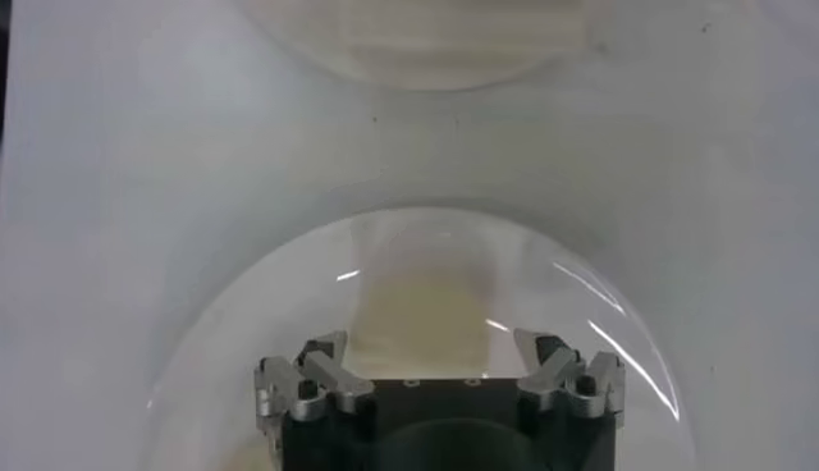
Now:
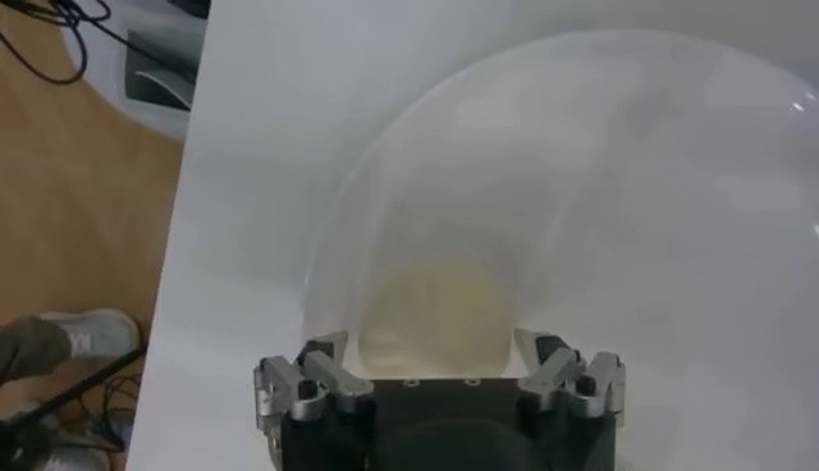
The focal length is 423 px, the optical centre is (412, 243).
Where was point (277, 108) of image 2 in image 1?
[87, 316]
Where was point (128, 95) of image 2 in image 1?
out of view
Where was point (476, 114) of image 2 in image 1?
[270, 294]
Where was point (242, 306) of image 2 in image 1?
out of view
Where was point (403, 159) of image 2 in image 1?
[212, 347]
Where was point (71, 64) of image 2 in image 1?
out of view
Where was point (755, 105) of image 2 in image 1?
[496, 243]
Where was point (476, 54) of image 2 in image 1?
[267, 233]
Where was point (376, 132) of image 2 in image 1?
[189, 319]
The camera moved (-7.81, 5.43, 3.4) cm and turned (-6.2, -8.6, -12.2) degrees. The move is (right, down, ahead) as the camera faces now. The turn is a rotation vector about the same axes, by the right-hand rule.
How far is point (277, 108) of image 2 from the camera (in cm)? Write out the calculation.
Same point in image 1: (87, 316)
Lens distortion: small
With the camera's turn undone = (87, 316) rotated by (6.2, 8.6, 12.2) degrees = (176, 208)
Shift in x = 176 - 277 = -101 px
Pixels from centre = 176 - 412 = -236 px
Depth = (focal length * move right - pixels from centre * move ahead) / shift = (423 * (-7.81) - (-236) * 3.4) / (-101) = (-3303.63 - (-802.4)) / (-101) = -2501.23 / (-101) = 24.8 cm
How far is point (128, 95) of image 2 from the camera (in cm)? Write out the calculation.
Same point in image 1: out of view, so can't triangulate
Depth ~ 75.8 cm
